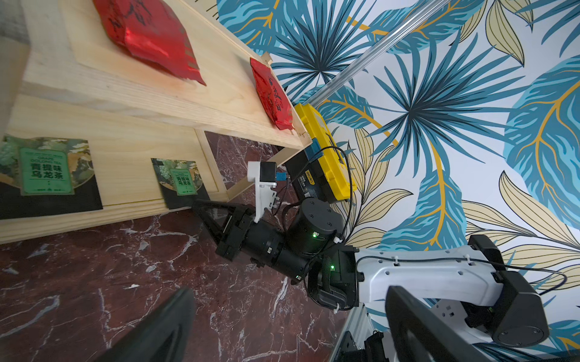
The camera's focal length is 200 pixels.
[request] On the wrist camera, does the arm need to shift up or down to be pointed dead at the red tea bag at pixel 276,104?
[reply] up
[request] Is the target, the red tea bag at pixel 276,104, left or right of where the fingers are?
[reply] left
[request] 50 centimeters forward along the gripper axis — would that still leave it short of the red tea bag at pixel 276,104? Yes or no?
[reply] no
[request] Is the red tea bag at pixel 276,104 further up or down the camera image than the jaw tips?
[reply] up
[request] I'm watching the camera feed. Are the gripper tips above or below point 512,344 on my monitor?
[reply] above
